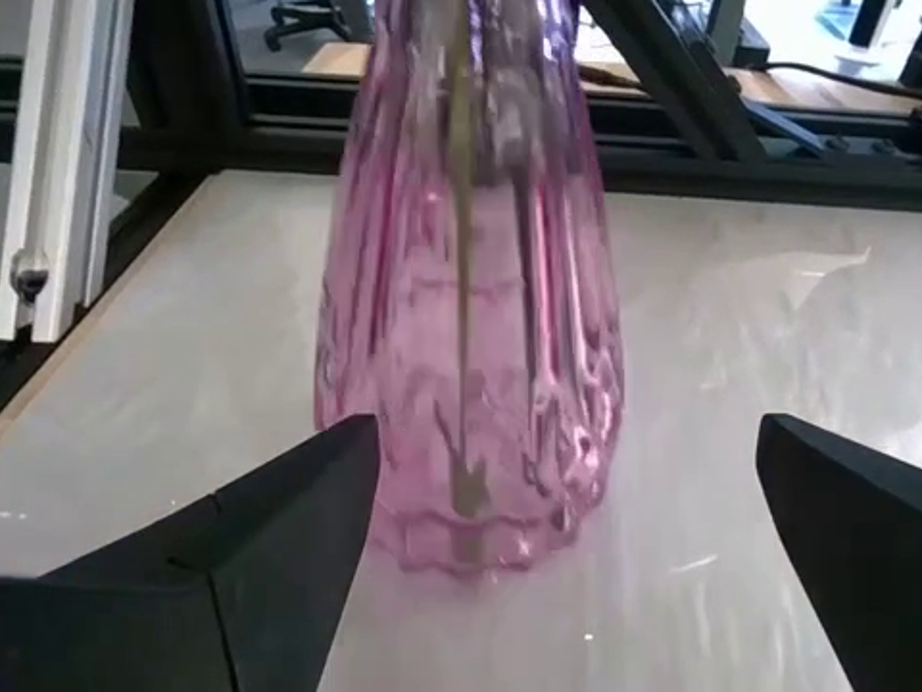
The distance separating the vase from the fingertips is 1.3 in.
